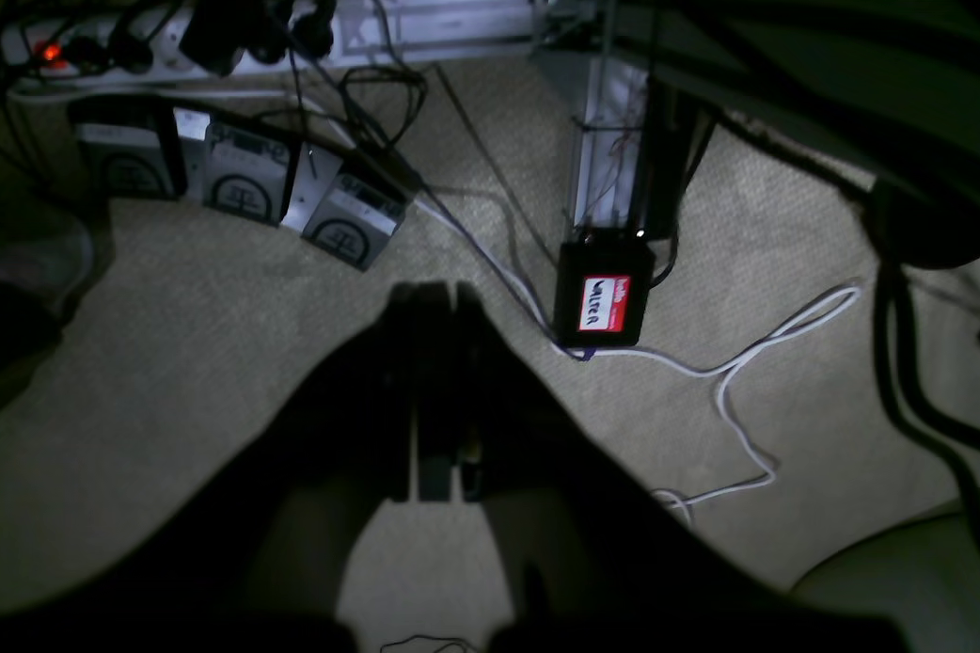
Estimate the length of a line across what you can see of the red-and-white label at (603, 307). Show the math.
Real span ≈ 6.9 cm
Edges: (600, 331), (608, 276)
Apparent span = √((608 − 600)² + (331 − 276)²) = 56 px
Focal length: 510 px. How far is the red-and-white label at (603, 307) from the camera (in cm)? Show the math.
Depth = focal length × real span ÷ apparent span = 510 × 6.9 ÷ 56 = 62.8 cm
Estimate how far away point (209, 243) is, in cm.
69.6
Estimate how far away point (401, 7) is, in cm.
45.3
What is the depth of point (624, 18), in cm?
38.7
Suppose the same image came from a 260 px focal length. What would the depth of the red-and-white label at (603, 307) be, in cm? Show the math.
Depth = focal length × real span ÷ apparent span = 260 × 6.9 ÷ 56 = 32.0 cm
